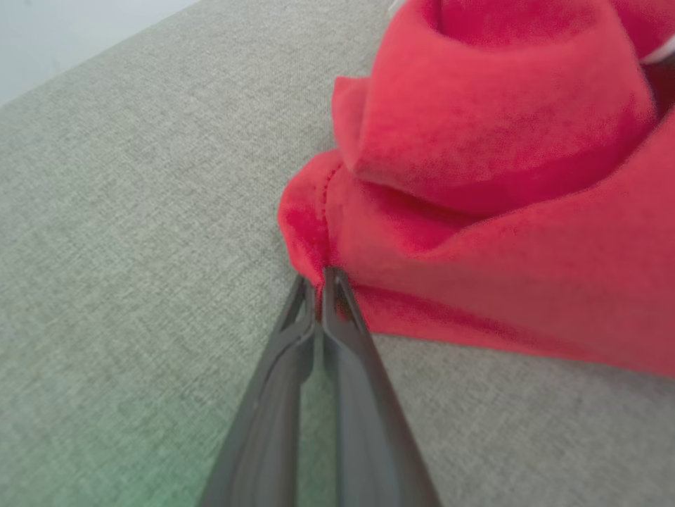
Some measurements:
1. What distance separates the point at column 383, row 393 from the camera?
About 6.5 cm.
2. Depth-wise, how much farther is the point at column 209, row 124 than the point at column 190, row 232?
My estimate is 3.1 cm.
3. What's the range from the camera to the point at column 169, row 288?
Looks like 9.9 cm.
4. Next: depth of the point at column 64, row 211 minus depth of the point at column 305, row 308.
Close to 2.3 cm.
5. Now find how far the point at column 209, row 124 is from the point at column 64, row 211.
Just about 6.5 cm.
